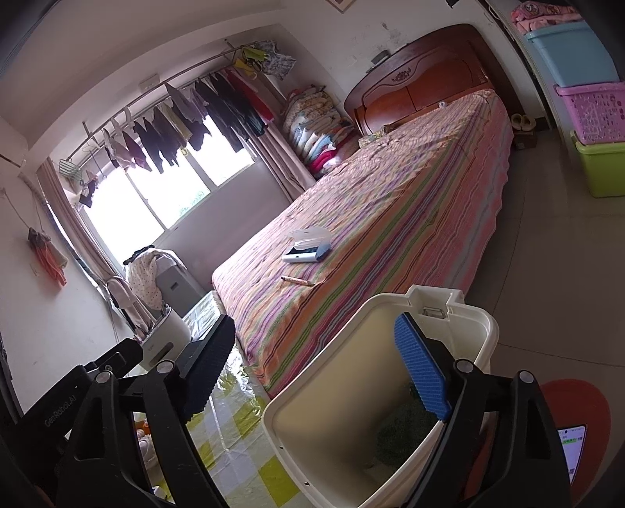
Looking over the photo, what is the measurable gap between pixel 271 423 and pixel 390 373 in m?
0.17

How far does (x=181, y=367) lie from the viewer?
0.242 ft

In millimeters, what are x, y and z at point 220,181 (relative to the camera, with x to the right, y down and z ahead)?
(-1184, -942, 2776)

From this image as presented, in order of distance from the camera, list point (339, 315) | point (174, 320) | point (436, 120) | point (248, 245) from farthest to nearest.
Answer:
point (248, 245) → point (436, 120) → point (174, 320) → point (339, 315)

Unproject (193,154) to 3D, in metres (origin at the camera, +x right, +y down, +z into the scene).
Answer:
(-1.513, -1.278, 2.548)

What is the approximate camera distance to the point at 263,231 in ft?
4.95

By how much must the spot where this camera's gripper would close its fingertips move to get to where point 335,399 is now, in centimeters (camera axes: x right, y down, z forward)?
(2.6, 13.9, 12.7)

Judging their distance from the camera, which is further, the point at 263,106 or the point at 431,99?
the point at 263,106

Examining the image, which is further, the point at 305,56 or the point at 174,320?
the point at 305,56

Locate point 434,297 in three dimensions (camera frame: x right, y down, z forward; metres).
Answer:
(0.128, 0.044, 0.231)

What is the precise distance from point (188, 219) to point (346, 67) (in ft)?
8.07

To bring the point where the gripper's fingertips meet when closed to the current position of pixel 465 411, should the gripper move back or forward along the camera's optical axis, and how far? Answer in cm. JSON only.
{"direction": "back", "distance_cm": 8.1}

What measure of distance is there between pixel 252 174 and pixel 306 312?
2.84 meters

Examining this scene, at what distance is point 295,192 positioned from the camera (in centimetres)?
297.3

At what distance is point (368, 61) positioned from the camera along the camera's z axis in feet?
5.55

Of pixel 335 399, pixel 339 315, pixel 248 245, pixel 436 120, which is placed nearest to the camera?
pixel 335 399

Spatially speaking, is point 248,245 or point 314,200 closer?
point 314,200

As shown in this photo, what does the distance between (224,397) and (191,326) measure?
586 mm

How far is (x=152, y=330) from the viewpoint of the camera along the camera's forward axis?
597 mm

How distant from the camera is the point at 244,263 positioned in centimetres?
104.9

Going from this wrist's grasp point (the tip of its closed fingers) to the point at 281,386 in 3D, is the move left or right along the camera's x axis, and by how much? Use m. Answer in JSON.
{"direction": "left", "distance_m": 0.054}

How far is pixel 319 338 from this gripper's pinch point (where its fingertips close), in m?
0.29

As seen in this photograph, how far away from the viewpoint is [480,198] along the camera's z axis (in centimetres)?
66.6

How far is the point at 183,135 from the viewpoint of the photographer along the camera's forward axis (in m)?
1.91

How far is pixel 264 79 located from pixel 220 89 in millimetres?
954

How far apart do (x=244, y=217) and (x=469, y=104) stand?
8.596 feet

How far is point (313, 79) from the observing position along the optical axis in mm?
2326
